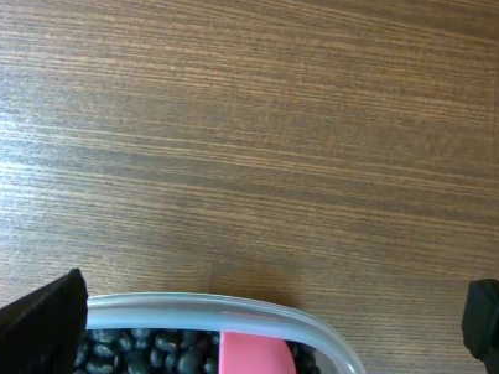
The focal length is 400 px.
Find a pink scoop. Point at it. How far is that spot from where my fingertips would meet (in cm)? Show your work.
Where the fingertips would meet: pixel (281, 297), depth ≈ 9.5 cm
Pink scoop: pixel (254, 354), depth ≈ 17.2 cm
Ahead = object depth - fingertip depth = 17.2 - 9.5 = 7.7 cm
Right of the fingertips ≈ -1.2 cm
Down from the fingertips ≈ 5.3 cm
Total distance = sqrt(ahead^2 + right^2 + down^2) = sqrt(7.7^2 + (-1.2)^2 + 5.3^2) = 9.4 cm
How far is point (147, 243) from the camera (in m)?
0.24
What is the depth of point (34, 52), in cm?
24.0
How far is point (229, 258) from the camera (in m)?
0.24
